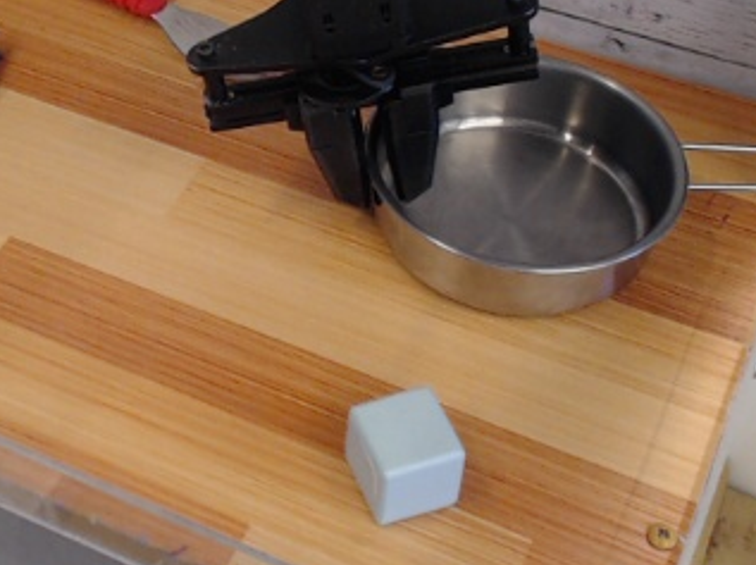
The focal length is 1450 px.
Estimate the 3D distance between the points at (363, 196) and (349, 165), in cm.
1.7
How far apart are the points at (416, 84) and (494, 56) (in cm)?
2.7
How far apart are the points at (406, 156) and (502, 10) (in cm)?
5.6
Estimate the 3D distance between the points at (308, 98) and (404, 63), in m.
0.03
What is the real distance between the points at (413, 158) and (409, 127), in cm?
1.5
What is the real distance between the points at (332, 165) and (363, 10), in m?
0.06
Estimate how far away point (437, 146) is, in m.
0.45
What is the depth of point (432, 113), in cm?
43.4
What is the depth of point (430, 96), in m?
0.43
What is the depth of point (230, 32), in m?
0.43
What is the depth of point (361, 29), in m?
0.41
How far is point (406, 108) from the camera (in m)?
0.43
